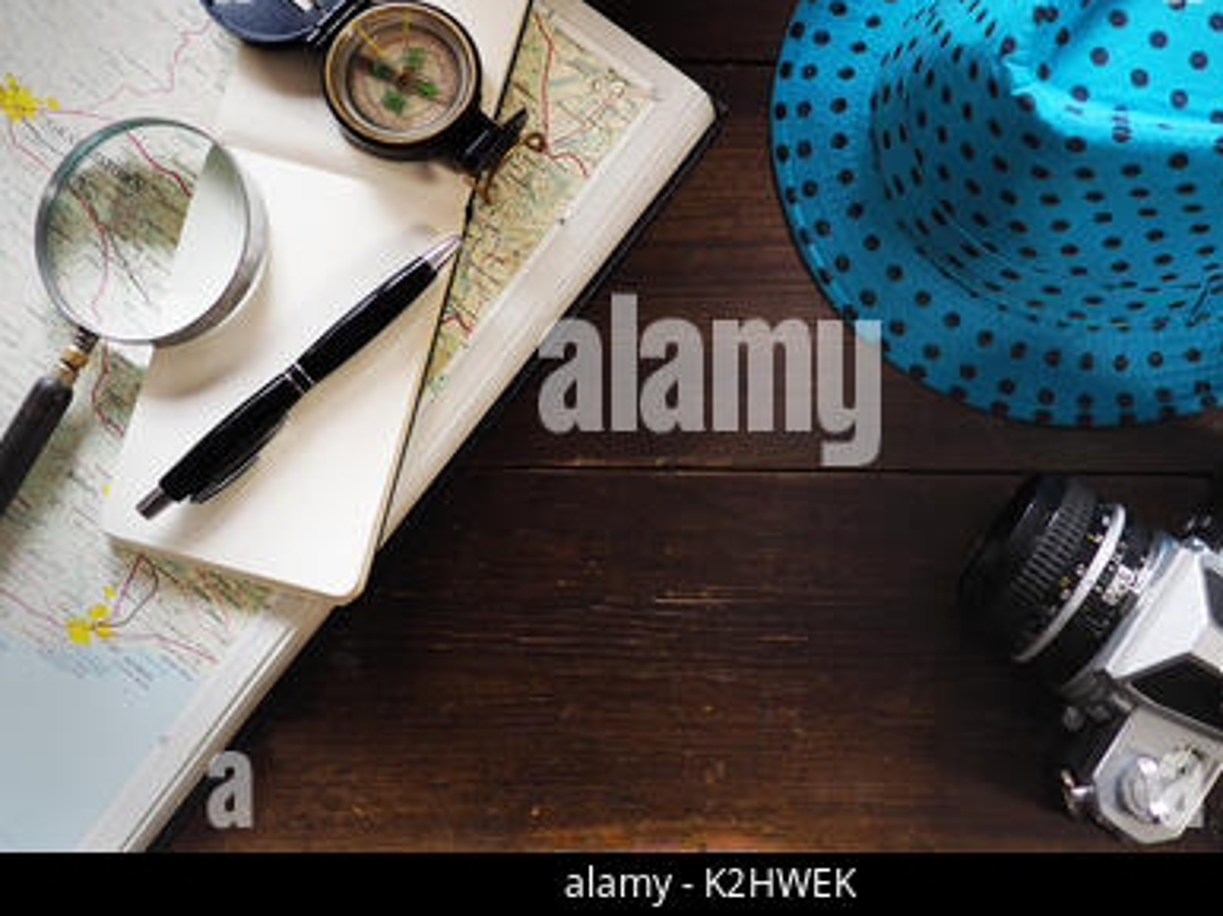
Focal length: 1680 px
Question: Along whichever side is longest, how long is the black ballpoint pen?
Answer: Around 13.4 cm.

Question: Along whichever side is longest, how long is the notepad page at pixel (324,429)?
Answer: Around 13.4 cm.

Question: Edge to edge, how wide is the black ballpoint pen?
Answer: Around 1.0 cm.

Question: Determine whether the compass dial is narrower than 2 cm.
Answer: No.

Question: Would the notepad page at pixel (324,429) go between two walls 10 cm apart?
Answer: Yes.

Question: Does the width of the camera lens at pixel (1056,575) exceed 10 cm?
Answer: No.

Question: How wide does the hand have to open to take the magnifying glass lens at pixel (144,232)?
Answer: Around 7.5 cm.

